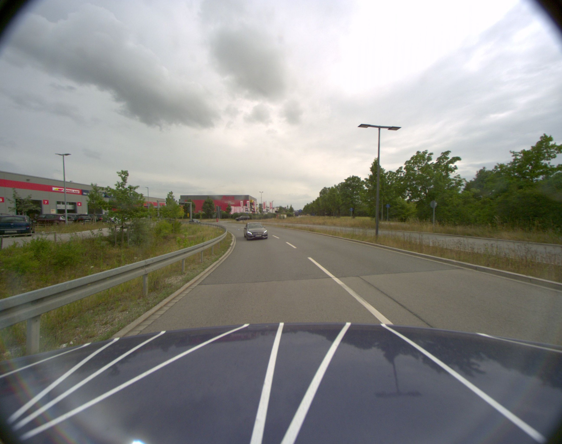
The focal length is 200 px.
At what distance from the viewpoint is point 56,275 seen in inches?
401

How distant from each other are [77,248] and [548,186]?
3069cm

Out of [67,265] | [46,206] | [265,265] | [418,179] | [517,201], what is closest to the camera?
[265,265]

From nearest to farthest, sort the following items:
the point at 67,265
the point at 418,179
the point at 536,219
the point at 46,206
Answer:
the point at 67,265 → the point at 536,219 → the point at 418,179 → the point at 46,206

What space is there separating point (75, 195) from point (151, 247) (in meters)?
32.9

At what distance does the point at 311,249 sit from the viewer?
1064 centimetres

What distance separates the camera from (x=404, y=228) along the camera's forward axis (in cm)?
1827

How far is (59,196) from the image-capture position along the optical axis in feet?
107

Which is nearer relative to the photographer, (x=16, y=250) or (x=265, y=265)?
(x=265, y=265)

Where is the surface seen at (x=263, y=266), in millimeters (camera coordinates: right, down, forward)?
(-723, 1638, 7723)

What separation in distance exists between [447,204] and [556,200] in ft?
30.1

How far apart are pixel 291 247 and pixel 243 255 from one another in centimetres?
304

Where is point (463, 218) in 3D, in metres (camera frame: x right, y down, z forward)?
(16.32, -0.49, 17.81)

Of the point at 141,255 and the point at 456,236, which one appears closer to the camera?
the point at 456,236

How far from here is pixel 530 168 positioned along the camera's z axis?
16400 mm

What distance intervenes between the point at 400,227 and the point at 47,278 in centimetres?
2509

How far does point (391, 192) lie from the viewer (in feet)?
114

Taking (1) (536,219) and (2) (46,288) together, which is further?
(1) (536,219)

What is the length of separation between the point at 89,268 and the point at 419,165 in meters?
29.7

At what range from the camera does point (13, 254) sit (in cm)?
964

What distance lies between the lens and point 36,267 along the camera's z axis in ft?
28.9

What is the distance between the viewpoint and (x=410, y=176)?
73.2 feet

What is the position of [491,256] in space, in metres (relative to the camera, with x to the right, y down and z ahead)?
(6.77, 1.03, 6.37)
